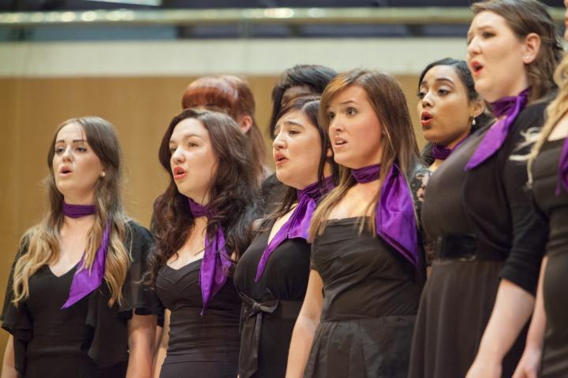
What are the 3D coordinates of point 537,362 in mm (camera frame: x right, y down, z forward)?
(530, 363, 3936)

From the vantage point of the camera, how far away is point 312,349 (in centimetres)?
517

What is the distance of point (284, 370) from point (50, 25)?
5156 mm

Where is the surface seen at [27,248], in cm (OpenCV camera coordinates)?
(-102, 24, 752)

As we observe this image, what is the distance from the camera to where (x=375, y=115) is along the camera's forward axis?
5.38 meters

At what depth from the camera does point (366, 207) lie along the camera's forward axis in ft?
16.9

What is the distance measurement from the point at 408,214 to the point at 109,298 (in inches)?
91.0

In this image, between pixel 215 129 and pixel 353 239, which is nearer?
pixel 353 239

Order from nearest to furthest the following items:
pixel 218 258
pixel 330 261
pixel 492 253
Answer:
pixel 492 253 → pixel 330 261 → pixel 218 258

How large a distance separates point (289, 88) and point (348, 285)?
8.11 ft

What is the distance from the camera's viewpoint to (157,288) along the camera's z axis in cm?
676

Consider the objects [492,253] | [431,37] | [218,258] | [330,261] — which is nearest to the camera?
[492,253]

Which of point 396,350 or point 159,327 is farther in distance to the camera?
point 159,327

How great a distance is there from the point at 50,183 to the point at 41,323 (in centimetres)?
80

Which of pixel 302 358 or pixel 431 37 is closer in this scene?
pixel 302 358

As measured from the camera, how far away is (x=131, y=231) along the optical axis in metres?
7.40

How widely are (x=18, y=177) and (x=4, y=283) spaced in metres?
0.66

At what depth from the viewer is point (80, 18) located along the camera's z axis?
10.5m

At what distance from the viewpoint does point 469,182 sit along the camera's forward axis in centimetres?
441

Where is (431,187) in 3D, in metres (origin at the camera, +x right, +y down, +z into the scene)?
(0.36, 0.00, 4.66)

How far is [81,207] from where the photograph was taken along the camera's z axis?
7.50 metres

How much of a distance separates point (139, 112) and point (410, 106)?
3548mm

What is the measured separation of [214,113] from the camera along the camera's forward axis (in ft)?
23.7
